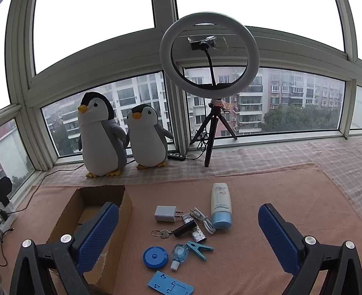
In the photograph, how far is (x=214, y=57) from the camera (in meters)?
0.465

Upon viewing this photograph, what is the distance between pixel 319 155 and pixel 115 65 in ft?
2.715

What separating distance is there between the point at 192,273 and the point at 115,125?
1.638 feet

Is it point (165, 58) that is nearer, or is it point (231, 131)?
point (165, 58)

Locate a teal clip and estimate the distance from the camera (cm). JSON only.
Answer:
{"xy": [199, 248], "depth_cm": 27.6}

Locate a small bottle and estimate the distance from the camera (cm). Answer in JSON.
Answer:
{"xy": [179, 254], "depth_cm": 26.3}

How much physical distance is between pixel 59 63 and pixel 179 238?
72.1 centimetres

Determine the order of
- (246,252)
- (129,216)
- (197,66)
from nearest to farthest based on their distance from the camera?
(246,252), (129,216), (197,66)

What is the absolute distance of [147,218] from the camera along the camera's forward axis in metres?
0.371

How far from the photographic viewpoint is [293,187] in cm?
37.8

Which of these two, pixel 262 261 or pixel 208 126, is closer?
pixel 262 261

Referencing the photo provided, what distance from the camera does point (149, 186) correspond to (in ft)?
1.569

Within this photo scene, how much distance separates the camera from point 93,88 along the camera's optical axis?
0.555 metres

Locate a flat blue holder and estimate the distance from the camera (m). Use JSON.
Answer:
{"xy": [171, 286], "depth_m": 0.211}

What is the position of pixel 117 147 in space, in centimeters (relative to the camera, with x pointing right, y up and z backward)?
(-22.2, 0.1, -55.0)

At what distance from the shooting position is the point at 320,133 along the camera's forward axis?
1.991 feet

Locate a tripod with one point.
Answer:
(209, 58)

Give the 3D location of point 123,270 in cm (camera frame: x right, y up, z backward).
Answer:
(-11.8, -24.1, -24.7)

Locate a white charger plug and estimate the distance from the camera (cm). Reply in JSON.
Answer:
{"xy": [165, 214], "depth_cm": 35.1}

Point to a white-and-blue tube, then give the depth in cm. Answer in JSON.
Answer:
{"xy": [221, 205], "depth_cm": 34.3}

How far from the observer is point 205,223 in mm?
324

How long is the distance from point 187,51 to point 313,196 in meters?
0.559

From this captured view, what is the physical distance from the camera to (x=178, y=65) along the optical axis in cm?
49.0
